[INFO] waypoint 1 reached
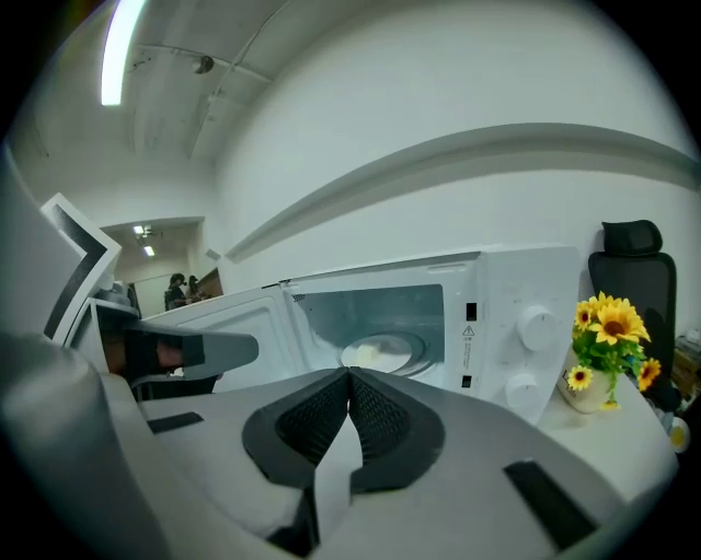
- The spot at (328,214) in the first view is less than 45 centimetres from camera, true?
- no
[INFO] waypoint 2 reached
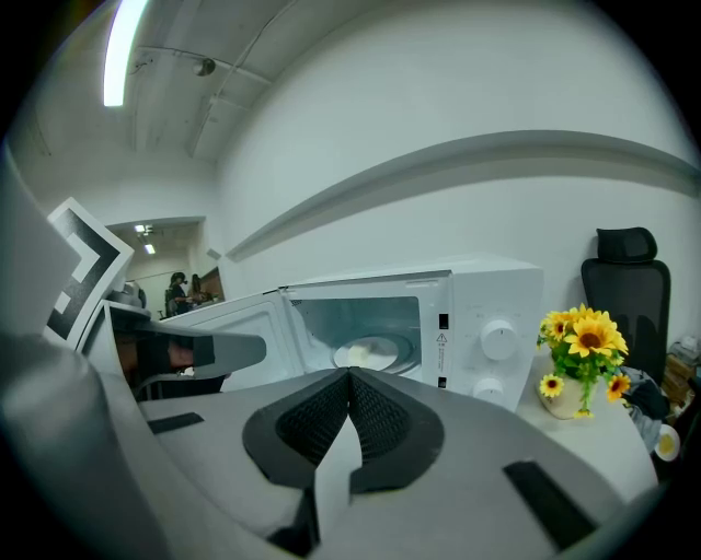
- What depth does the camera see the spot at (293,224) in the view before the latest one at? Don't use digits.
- one hundred thirty centimetres
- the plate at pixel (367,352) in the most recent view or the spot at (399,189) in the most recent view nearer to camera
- the plate at pixel (367,352) in the most recent view
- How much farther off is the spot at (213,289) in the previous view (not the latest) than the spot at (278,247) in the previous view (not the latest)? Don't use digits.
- one hundred fifty-three centimetres
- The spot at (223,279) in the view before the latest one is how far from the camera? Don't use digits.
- two hundred sixteen centimetres
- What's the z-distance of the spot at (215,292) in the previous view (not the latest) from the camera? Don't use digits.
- two hundred ninety-four centimetres
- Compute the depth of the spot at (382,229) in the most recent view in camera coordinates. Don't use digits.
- ninety-three centimetres
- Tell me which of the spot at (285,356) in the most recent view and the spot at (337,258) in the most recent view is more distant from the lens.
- the spot at (337,258) in the most recent view
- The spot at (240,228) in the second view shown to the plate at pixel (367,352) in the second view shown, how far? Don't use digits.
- one hundred ninety-five centimetres
